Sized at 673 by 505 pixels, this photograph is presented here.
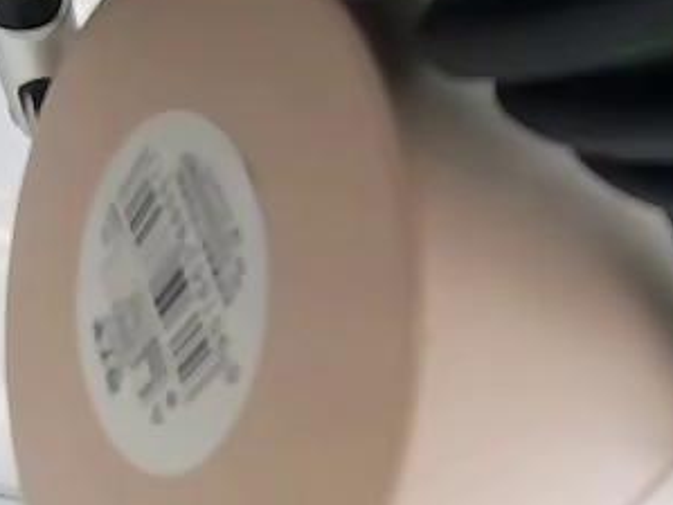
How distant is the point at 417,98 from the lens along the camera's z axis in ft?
0.213

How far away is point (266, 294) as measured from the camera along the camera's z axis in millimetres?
71

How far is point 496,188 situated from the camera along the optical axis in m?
0.068

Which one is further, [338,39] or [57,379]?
[57,379]

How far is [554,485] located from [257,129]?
4.9cm

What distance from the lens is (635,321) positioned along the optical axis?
0.260 ft

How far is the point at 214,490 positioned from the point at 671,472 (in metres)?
0.057

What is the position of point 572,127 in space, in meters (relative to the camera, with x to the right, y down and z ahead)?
(0.021, -0.011, 0.065)

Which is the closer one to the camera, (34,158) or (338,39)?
(338,39)

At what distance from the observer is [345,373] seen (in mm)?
64

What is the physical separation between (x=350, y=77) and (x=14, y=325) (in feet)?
0.233

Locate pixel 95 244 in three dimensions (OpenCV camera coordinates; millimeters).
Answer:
(-32, -1, 92)

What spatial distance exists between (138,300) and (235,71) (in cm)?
3.0

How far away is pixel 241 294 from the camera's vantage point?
7.3 cm

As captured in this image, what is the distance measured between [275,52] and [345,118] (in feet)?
0.039

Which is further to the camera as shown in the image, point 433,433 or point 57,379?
point 57,379

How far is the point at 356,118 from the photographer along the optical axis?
6.5cm

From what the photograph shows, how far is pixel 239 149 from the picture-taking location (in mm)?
75

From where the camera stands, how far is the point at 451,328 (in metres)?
0.062

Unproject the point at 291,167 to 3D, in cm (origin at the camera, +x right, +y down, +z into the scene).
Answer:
(-0.5, -0.8, 6.9)
